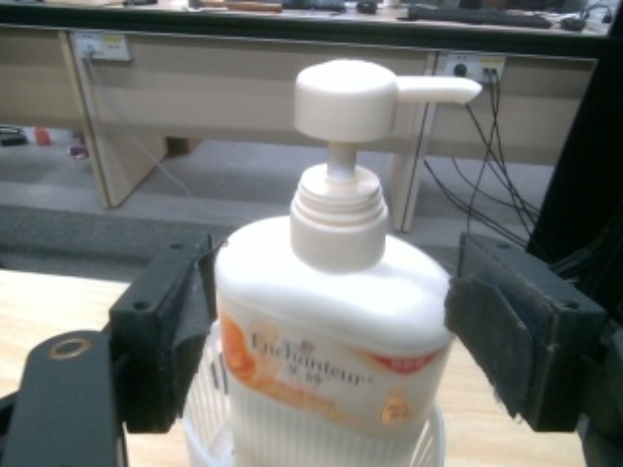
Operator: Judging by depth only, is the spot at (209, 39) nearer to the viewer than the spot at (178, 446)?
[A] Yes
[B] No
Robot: B
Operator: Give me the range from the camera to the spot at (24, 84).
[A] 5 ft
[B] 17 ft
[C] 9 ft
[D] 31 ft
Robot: A
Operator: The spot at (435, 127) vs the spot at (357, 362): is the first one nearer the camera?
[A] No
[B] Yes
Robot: A
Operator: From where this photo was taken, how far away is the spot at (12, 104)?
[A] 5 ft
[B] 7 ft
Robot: A
